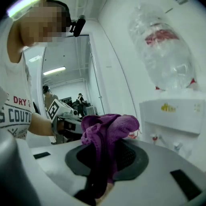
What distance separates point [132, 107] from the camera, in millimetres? 648 millimetres.
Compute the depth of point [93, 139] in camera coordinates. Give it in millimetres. 77 millimetres.
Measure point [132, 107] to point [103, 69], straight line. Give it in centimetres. 73.3 centimetres.
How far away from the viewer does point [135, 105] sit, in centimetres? 59.7 centimetres.
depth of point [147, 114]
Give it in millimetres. 237 millimetres.
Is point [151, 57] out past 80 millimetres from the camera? Yes.
